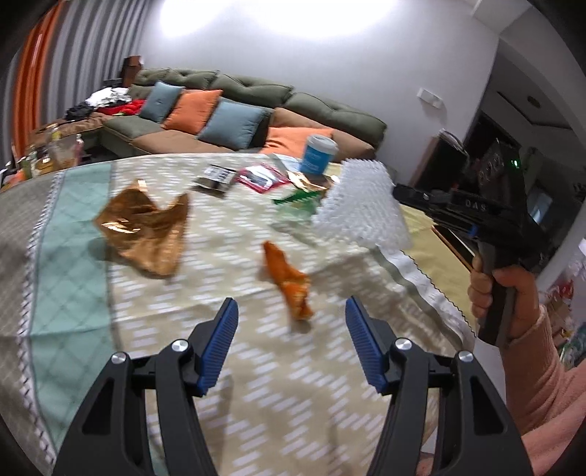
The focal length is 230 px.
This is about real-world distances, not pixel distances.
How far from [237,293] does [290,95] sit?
5.446ft

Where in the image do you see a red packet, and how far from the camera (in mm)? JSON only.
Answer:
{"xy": [258, 178], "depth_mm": 325}

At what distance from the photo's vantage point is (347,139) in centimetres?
123.1

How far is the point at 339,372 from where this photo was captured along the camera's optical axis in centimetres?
14.1

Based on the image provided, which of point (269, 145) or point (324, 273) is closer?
point (324, 273)

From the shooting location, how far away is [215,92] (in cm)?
136.0

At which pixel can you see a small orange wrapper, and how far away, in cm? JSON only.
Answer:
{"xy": [289, 280], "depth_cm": 18.8}

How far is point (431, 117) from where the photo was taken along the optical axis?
1225 mm

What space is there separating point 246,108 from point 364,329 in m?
1.59

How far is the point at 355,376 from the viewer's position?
0.463 ft

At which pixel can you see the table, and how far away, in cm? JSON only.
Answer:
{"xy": [256, 366], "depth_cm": 12.8}

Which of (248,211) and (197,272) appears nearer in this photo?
(197,272)

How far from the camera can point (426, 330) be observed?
197 millimetres

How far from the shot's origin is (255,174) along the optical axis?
1.081 feet

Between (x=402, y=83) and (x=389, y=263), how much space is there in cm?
164.1

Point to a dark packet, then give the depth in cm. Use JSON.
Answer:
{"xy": [216, 176], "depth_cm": 27.5}

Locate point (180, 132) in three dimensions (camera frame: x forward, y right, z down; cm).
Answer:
(135.1, -83.0, -81.5)

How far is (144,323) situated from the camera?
0.12 meters

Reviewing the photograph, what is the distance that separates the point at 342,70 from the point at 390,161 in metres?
0.79

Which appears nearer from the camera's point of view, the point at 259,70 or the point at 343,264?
the point at 343,264

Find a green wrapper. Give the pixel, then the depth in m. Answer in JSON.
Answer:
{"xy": [299, 200], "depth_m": 0.274}

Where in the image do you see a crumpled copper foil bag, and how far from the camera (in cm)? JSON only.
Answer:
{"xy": [147, 227], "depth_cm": 17.1}

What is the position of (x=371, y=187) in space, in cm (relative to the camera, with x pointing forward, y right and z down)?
(22.7, 8.3, -6.1)
